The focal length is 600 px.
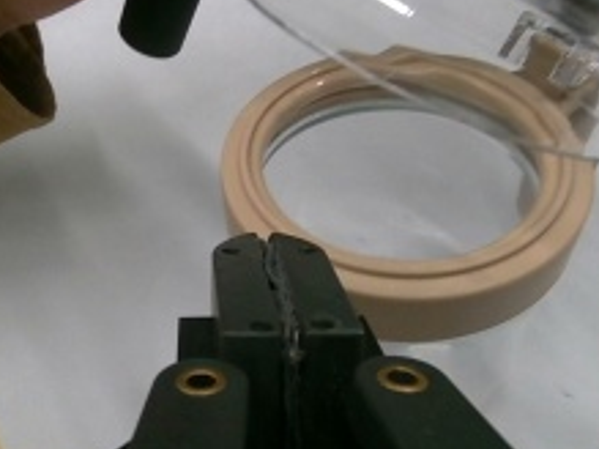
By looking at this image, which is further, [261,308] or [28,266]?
[28,266]

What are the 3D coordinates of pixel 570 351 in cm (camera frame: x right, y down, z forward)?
(8.7, 4.2, 20.8)

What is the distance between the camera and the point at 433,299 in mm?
137

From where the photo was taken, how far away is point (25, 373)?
7.83 inches

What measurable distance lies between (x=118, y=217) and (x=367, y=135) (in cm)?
11.7

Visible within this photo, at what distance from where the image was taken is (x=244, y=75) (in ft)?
1.02

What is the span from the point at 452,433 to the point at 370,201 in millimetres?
192

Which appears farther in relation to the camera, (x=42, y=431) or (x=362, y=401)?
(x=42, y=431)

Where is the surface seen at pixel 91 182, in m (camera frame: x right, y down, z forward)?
(-0.095, -0.019, 0.261)

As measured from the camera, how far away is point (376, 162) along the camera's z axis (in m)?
0.27

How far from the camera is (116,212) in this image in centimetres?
24.9

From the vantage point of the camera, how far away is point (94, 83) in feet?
1.01

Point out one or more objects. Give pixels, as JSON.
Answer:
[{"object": "beige rim ring", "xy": [455, 288]}]

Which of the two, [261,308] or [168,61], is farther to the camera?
[168,61]

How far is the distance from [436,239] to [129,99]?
0.17 m

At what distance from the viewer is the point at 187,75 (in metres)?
0.31

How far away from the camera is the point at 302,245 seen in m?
0.11

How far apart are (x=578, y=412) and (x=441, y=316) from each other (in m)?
0.08
